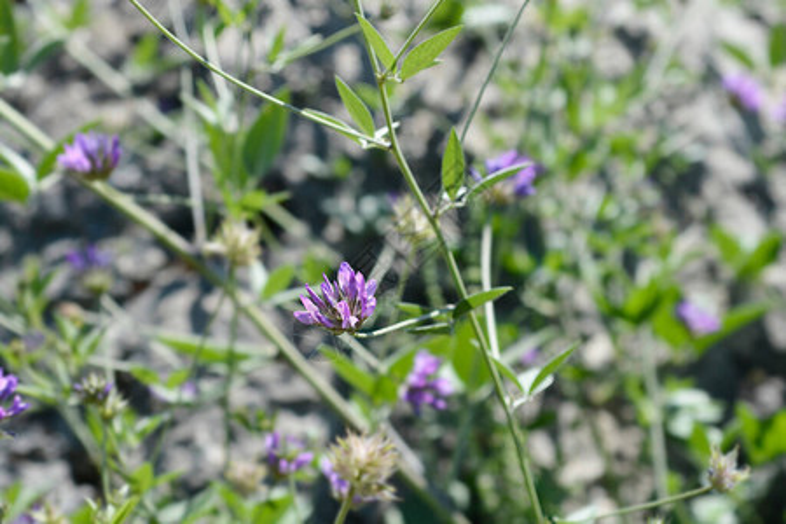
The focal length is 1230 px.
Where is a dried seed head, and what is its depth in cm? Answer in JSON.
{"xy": [364, 467], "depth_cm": 31.4}
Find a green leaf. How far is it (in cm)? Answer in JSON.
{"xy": [208, 348], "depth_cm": 40.7}
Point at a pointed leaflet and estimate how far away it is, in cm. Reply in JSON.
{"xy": [266, 138], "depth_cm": 40.7}
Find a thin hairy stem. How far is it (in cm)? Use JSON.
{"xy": [655, 418], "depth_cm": 46.1}
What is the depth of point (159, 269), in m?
0.500
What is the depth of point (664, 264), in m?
0.504
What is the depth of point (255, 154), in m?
0.406
